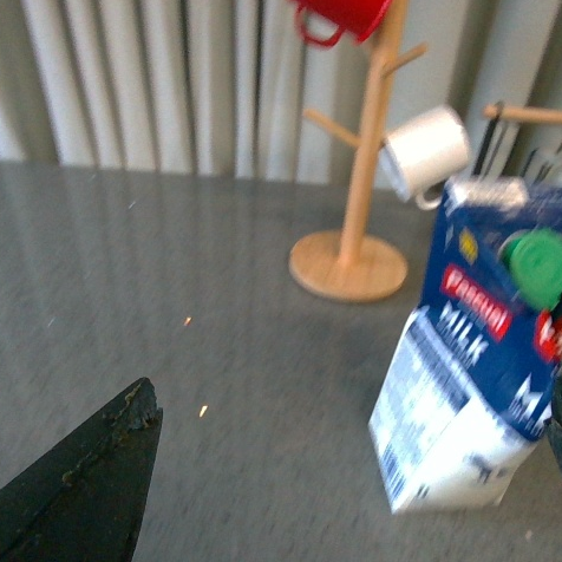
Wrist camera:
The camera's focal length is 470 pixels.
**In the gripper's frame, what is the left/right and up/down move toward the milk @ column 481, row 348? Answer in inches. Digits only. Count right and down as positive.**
[3.2, 3.1]

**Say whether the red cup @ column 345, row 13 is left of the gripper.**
No

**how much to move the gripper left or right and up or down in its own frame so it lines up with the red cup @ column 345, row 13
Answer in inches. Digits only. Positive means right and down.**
[0.9, -2.8]

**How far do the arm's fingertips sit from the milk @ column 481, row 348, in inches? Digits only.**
6.3

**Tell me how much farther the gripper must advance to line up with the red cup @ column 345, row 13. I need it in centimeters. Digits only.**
33.1

